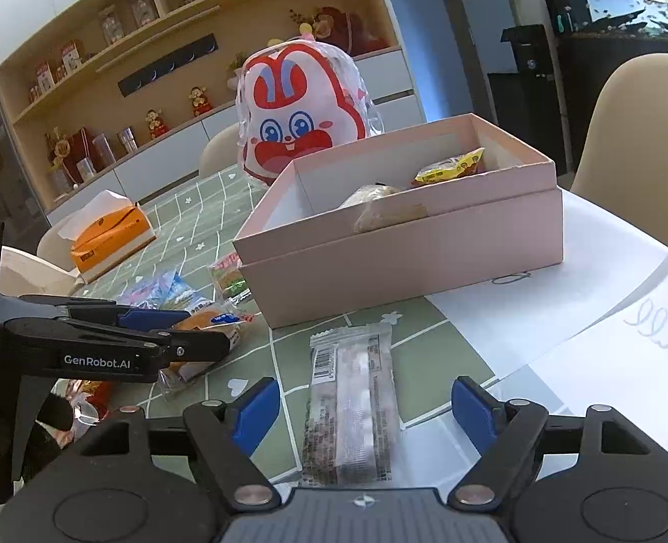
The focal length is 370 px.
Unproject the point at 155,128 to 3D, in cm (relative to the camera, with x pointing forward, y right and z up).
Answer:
(146.7, -80.2, 64.5)

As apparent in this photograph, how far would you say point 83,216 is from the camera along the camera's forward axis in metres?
0.566

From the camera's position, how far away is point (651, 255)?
0.560ft

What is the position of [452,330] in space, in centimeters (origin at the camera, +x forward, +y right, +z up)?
(19.2, 6.3, -3.1)

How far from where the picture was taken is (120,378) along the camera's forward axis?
0.159 m

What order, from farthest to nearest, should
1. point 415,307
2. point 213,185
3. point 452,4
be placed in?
point 452,4, point 213,185, point 415,307

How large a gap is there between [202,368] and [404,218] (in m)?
0.159

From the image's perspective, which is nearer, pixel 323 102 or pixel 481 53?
pixel 323 102

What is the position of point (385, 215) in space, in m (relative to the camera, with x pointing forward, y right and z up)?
(0.207, 0.028, 0.031)

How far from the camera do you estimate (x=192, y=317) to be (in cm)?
25.2

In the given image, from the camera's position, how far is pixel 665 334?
0.429 feet

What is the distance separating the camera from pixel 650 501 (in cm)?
3.6

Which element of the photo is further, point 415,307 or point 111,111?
point 111,111

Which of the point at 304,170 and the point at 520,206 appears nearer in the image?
the point at 520,206

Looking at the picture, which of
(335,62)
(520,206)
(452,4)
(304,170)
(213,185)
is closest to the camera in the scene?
(520,206)

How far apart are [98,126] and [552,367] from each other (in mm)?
1924

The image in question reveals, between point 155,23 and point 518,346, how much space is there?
1.615m

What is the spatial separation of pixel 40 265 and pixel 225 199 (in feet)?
1.296

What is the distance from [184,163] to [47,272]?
35.99 inches

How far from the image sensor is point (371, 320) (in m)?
0.222

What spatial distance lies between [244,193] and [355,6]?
135.1 centimetres

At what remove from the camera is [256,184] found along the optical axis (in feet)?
2.129

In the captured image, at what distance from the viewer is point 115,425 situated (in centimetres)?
7.7
